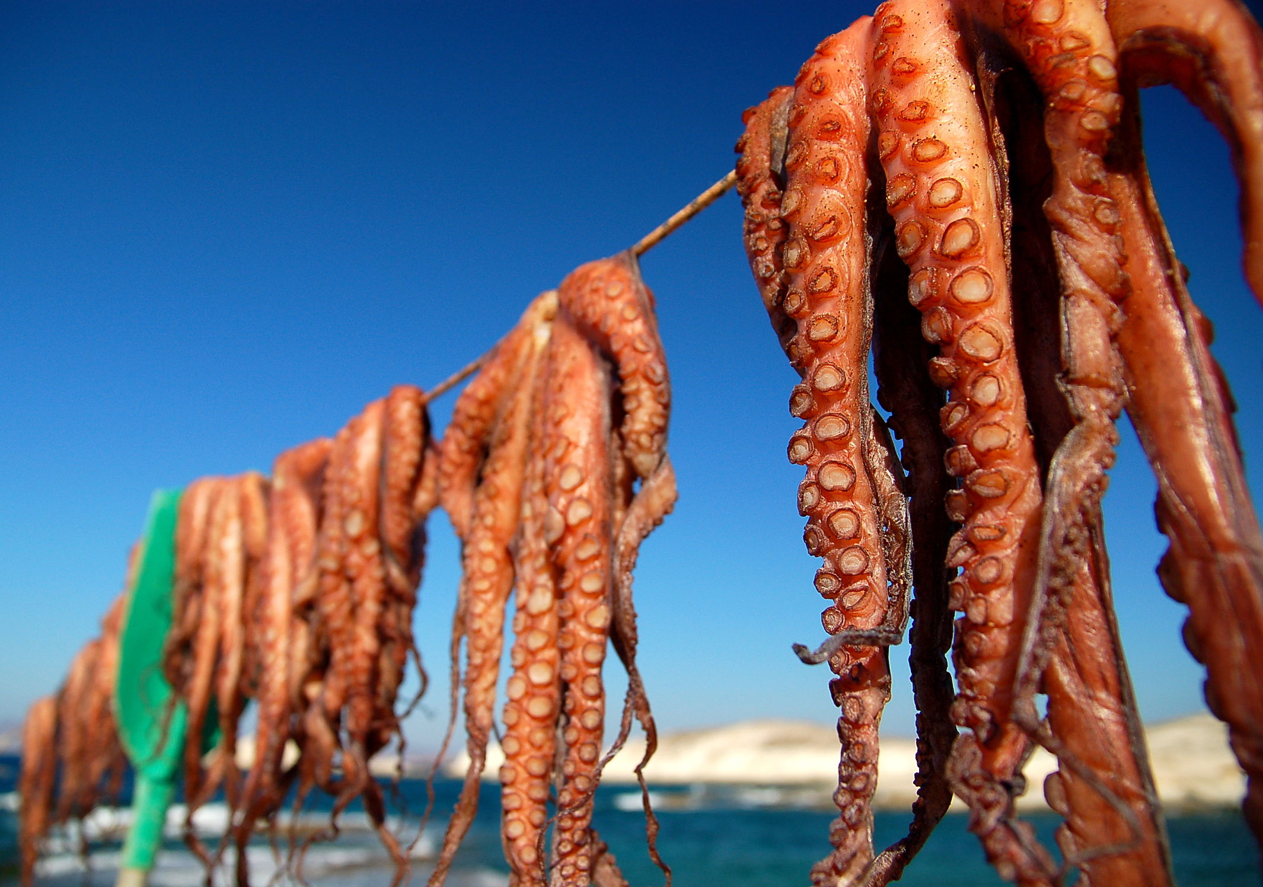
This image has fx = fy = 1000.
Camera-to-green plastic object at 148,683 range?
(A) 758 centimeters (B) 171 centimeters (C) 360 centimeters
(B)
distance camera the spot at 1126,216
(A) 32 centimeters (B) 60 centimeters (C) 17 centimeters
(B)
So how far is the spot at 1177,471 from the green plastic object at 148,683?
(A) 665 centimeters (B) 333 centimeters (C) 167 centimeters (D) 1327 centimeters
(C)
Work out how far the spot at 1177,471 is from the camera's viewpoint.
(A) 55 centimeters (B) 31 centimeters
(A)
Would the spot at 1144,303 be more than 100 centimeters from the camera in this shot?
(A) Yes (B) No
(B)
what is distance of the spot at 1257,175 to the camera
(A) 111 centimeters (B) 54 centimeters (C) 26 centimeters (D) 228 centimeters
(B)
